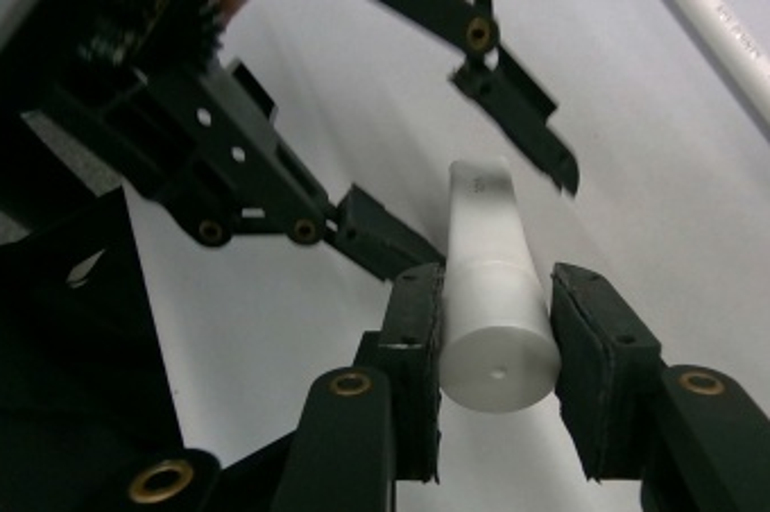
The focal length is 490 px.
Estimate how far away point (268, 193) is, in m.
0.12
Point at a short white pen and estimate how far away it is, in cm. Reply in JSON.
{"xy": [492, 329], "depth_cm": 7.7}
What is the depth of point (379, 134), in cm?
20.2
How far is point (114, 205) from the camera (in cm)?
38.8
